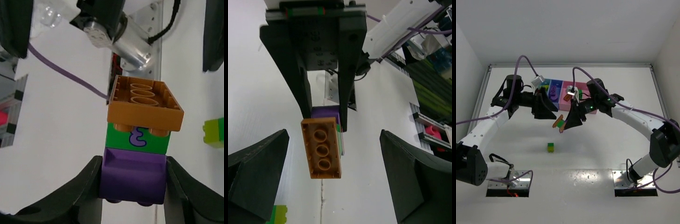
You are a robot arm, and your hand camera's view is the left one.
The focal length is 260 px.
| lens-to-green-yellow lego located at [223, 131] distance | 31.0 centimetres |
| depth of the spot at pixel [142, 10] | 54.0 centimetres |
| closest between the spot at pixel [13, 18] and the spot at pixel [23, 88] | The spot at pixel [13, 18] |
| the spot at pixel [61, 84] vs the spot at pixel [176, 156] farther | The spot at pixel [61, 84] |
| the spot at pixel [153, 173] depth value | 11.8 centimetres |
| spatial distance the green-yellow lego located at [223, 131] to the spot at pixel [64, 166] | 35.8 centimetres |
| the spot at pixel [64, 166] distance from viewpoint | 55.8 centimetres |
